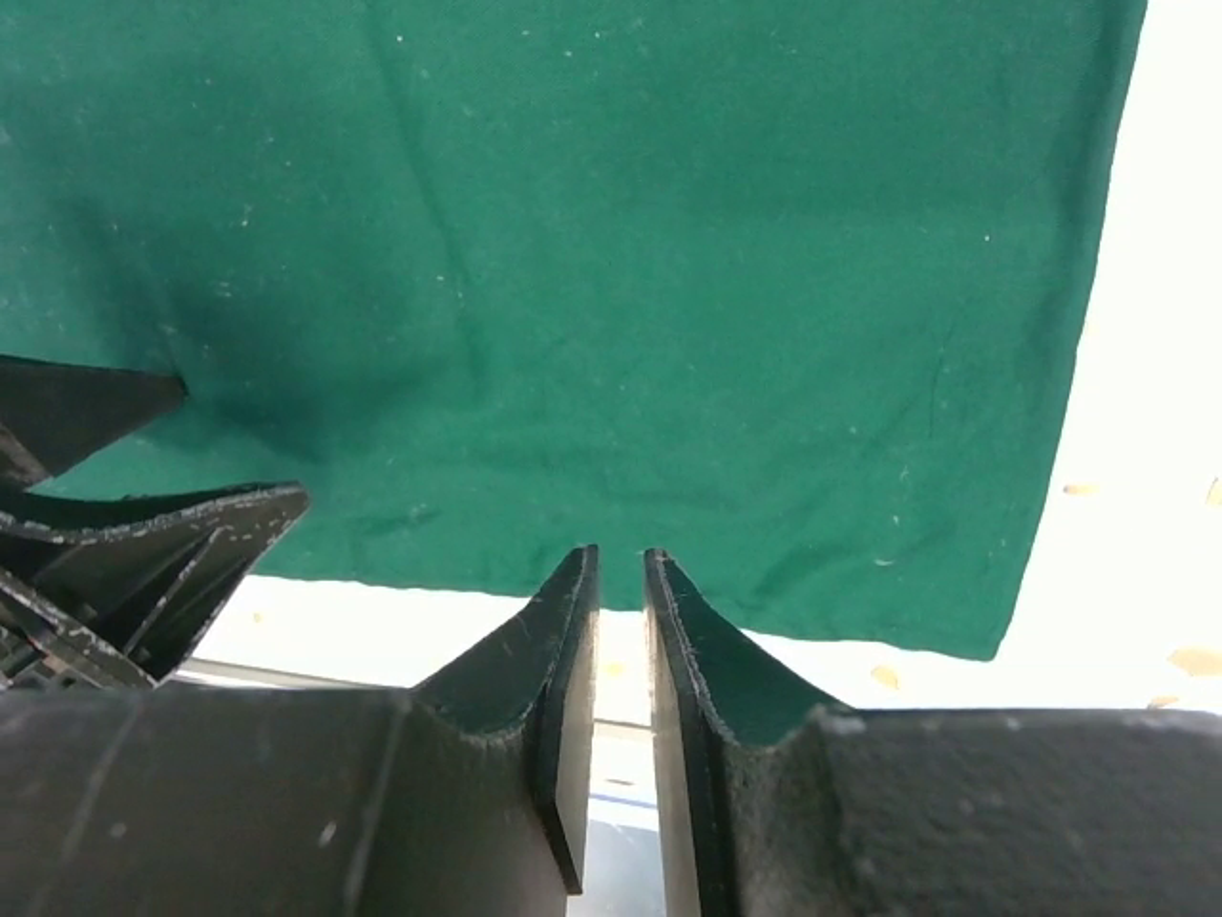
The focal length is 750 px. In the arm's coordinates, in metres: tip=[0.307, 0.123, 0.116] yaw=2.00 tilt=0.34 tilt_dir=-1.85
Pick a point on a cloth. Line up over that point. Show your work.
Cloth: at (715, 281)
Going straight down, the gripper lands at: (713, 324)
Offset right in the picture ~ 0.000 m
Offset up in the picture ~ 0.013 m
Picture right, in the arm's axes = (cos(yaw), sin(yaw)) = (cos(2.00), sin(2.00)) = (-0.416, 0.909)
Picture up, in the arm's axes = (-sin(yaw), cos(yaw)) = (-0.909, -0.416)
Move = offset right * picture right + offset up * picture up = 0.000 * (-0.416, 0.909) + 0.013 * (-0.909, -0.416) = (-0.012, -0.005) m
New position = tip + move = (0.307, 0.123) + (-0.012, -0.005) = (0.295, 0.118) m
Distance to move = sqrt((-0.012)**2 + (-0.005)**2) = 0.013 m
Already lined up (within 0.02 m)? 0.013 < 0.02, so yes
